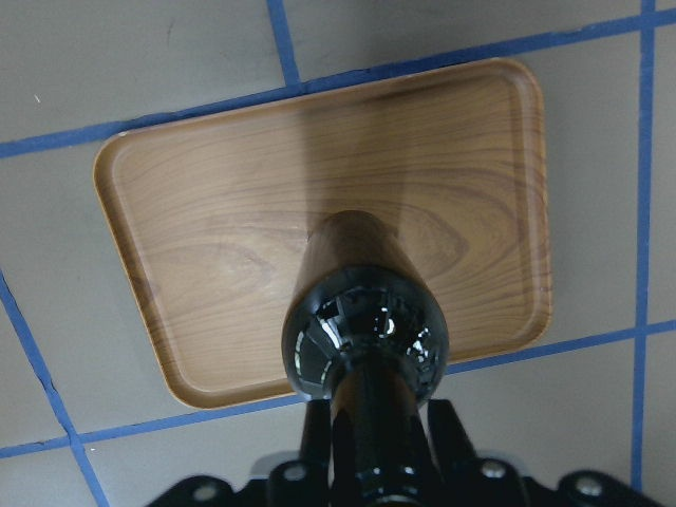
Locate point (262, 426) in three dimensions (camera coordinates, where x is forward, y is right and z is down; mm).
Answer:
(418, -69, 149)

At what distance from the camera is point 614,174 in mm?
362

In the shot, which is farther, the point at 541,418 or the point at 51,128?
the point at 541,418

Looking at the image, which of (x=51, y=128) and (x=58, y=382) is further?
(x=58, y=382)

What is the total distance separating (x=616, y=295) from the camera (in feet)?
1.300

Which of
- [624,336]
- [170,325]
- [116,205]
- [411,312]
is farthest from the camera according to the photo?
[624,336]

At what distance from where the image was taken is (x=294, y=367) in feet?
0.675

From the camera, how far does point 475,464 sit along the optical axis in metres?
0.117

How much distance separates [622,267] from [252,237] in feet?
0.956

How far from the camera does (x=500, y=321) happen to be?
39.6cm

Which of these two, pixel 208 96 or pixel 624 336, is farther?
pixel 624 336

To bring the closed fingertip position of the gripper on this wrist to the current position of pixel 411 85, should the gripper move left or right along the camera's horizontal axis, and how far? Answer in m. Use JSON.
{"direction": "right", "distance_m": 0.035}

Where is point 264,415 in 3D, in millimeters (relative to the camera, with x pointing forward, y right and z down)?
(415, -66, 139)

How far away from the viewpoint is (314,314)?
0.668 ft

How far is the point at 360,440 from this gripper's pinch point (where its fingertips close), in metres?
0.024

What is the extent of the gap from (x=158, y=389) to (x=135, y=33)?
0.268 m

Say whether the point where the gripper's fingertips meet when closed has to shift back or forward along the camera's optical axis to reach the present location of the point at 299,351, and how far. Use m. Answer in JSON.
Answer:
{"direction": "forward", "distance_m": 0.043}

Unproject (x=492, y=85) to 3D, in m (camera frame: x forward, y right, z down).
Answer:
(0.334, 0.103, -0.115)

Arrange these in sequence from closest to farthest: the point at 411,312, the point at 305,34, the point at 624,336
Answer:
the point at 411,312 < the point at 305,34 < the point at 624,336

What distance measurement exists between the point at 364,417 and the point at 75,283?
0.988 ft

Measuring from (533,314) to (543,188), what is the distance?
0.104 metres

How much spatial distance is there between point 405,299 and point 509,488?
0.337 ft

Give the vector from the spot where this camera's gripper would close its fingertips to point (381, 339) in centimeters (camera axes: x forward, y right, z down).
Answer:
(3.1, 0.3, -2.4)

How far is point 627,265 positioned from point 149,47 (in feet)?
1.270

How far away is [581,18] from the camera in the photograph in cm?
32.5

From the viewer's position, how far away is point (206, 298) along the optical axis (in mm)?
374

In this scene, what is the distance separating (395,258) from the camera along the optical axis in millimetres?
245
